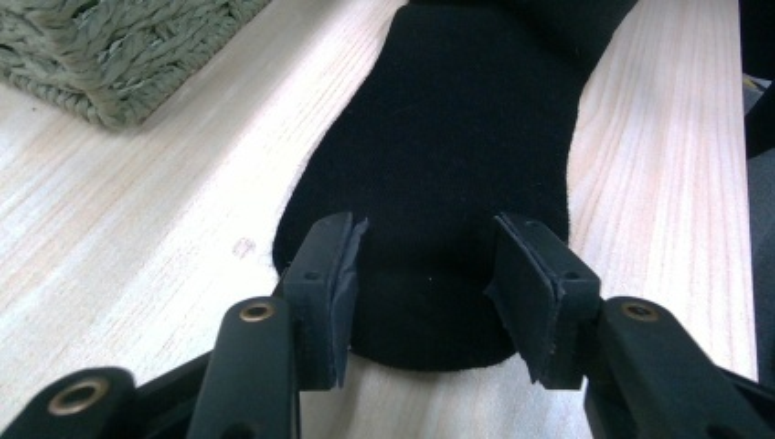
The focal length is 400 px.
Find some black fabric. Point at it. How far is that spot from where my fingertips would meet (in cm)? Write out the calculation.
Where the fingertips would meet: pixel (424, 242), depth ~ 11.2 cm
Black fabric: pixel (443, 150), depth ~ 13.0 cm
Forward = object depth - fingertip depth = 13.0 - 11.2 = 1.8 cm
Right of the fingertips ~ 0.8 cm
Down from the fingertips ~ -2.9 cm
Distance = sqrt(forward**2 + right**2 + down**2) = sqrt(1.8**2 + 0.8**2 + (-2.9)**2) = 3.5 cm
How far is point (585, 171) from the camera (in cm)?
14.3
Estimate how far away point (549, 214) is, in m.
0.113
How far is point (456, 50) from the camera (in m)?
0.154
